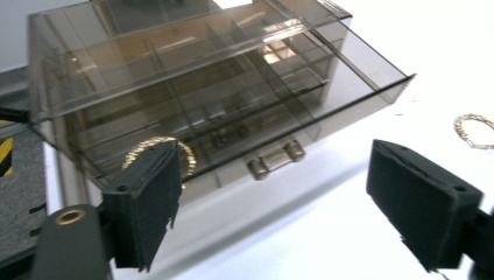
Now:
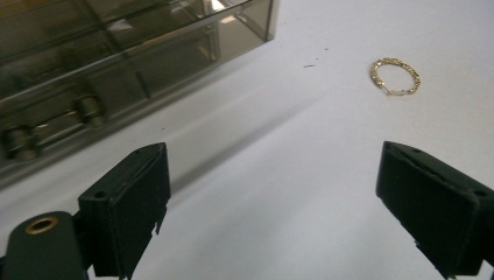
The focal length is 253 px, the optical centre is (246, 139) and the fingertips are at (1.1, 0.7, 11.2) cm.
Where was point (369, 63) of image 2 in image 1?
[455, 117]
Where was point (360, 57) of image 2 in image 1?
[446, 111]
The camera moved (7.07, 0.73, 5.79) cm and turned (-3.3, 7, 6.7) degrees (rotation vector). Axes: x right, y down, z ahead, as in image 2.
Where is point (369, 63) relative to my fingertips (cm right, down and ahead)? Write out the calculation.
In image 1: (455, 117)
Lens distortion: small
Corrected for the turn = (455, 117) rotated by (3.3, -7, -6.7) degrees = (405, 84)
Parallax in x = 405 − 369 = 36 px
Pixels from centre = 405 − 246 = 159 px
Depth = (focal length × move right − pixels from centre × move ahead) / parallax = (253 × 7.07 − 159 × 5.79) / 36 = (1788.71 − 920.61) / 36 = 868.1 / 36 = 24.1 cm
Right of the camera ≈ 11.9 cm
Down from the camera ≈ -7.3 cm
From the fingertips = (right, down, depth) − fingertips = (11.9, -7.3, 24.1) − (1.1, 0.7, 11.2) = (10.8, -8.0, 12.9) cm
Would the fingertips close on that exact spot? no
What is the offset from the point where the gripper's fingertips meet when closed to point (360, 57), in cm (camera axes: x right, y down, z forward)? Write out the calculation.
In image 1: (446, 111)
Lens distortion: small
Corrected for the turn = (446, 111) rotated by (3.3, -7, -6.7) degrees = (397, 79)
Parallax in x = 397 − 360 = 37 px
Pixels from centre = 397 − 246 = 151 px
Depth = (focal length × move right − pixels from centre × move ahead) / parallax = (253 × 7.07 − 151 × 5.79) / 37 = (1788.71 − 874.29) / 37 = 914.42 / 37 = 24.7 cm
Right of the camera = (x − centre x) × depth / focal length = (360 − 246) × 24.7 / 253 = 11.1 cm
Down from the camera = (y − centre y) × depth / focal length = (57 − 139) × 24.7 / 253 = -8.0 cm
From the fingertips = (right, down, depth) − fingertips = (11.1, -8.0, 24.7) − (1.1, 0.7, 11.2) = (10.0, -8.7, 13.5) cm
Would the fingertips close on that exact spot? no
